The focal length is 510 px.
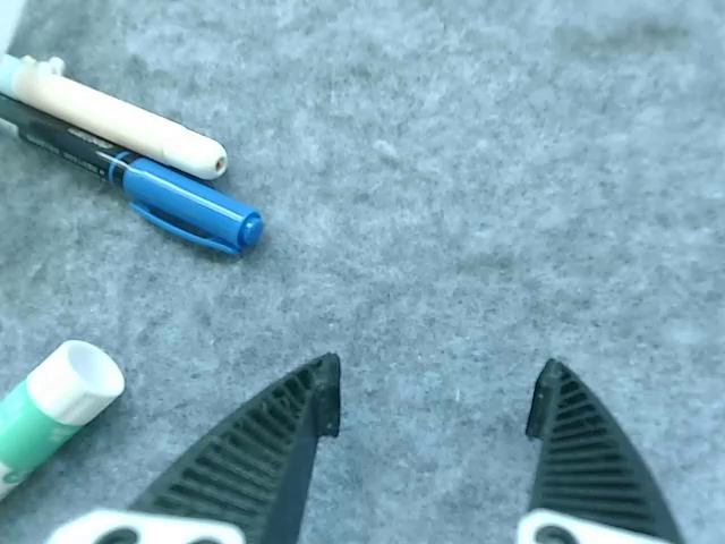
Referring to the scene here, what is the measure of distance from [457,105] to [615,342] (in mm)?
75

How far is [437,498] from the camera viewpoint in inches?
5.06

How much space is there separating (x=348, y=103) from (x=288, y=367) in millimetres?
77

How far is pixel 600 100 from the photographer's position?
5.39 inches

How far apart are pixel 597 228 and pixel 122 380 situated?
134mm

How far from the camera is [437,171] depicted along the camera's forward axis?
140 mm

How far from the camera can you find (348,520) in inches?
5.15

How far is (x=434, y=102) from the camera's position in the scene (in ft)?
0.47

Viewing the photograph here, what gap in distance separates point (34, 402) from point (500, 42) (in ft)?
0.51

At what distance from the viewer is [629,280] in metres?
0.13

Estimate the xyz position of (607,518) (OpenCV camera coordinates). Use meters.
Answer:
(0.034, 0.036, 0.075)

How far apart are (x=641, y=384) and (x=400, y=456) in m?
0.06

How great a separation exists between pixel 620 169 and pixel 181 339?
0.417ft

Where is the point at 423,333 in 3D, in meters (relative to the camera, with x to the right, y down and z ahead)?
(0.013, 0.016, 0.135)

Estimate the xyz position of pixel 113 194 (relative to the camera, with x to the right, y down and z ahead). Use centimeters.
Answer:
(-7.8, -2.3, 15.3)

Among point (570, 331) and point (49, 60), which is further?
point (49, 60)

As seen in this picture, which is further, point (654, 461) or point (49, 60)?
point (49, 60)

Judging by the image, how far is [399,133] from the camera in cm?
14.4

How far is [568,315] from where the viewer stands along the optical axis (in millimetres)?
130

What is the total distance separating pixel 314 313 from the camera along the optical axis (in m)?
0.14
